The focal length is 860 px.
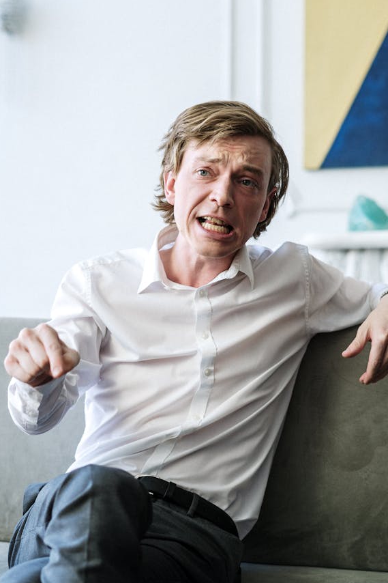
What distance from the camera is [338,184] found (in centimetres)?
308

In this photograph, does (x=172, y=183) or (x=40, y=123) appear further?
(x=40, y=123)

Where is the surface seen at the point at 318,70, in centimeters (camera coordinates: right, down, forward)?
(45, -79, 309)

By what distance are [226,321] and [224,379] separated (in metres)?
0.12

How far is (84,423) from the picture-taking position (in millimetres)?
1789

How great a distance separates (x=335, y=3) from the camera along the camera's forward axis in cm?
307

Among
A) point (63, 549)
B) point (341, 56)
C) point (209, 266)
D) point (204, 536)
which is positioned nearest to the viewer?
point (63, 549)

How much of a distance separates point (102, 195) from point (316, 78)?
926 mm

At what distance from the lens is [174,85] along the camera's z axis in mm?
3291

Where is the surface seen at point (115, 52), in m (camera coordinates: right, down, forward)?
(-0.31, -0.93, 3.34)

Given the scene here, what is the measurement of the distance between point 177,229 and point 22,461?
0.59 m

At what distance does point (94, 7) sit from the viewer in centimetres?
336

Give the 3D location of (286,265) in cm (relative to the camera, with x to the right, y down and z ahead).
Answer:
(18, -5, 169)

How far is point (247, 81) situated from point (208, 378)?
1.90 meters

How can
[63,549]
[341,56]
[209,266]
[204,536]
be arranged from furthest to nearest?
[341,56] → [209,266] → [204,536] → [63,549]

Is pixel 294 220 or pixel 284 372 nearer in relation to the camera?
pixel 284 372

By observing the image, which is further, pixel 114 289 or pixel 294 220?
pixel 294 220

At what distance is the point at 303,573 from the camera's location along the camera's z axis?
159 centimetres

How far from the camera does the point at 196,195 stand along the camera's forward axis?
163 cm

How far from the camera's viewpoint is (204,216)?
5.31 feet

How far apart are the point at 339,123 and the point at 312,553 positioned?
71.4 inches

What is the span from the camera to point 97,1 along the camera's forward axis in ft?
11.0

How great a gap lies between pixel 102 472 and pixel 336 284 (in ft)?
2.40
